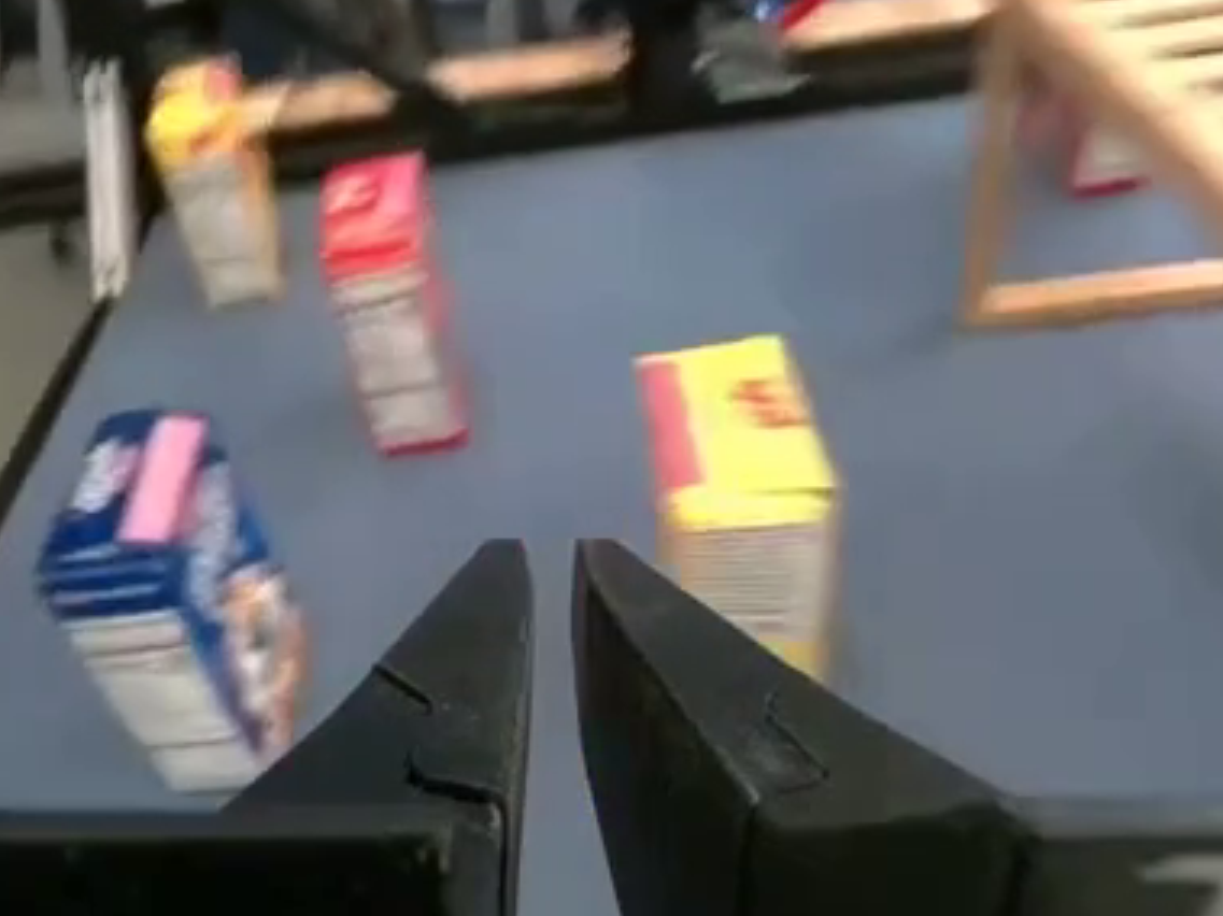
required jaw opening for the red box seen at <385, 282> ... 4 centimeters.
